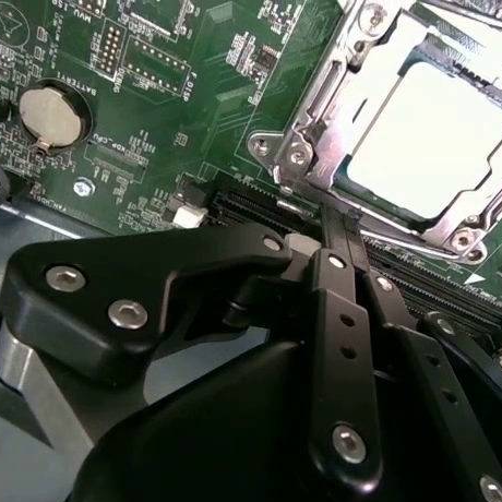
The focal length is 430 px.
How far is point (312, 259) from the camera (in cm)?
11.9
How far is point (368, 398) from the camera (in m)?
0.073
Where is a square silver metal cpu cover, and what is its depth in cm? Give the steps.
Location: (425, 152)
Edges: (394, 203), (471, 85)
Size in the image = sqrt((471 - 394)^2 + (203 - 85)^2) = 141 px
Physical size: about 4.4 cm
Distance from the camera = focal length * physical size / size in the image = 430 * 4.4 / 141 = 13.4 cm
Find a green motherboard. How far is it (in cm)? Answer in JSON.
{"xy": [177, 79], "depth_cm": 13.9}
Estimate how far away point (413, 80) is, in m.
0.128
